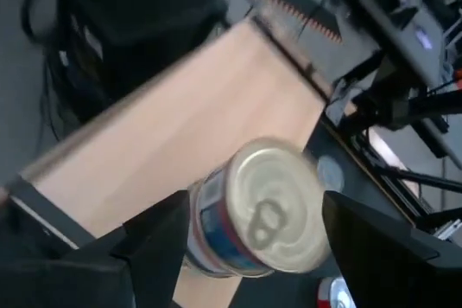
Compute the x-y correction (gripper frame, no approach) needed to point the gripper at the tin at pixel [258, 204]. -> right: 0.6 centimeters, down: 2.6 centimeters
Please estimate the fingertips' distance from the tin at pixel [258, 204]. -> approx. 5.7 centimeters
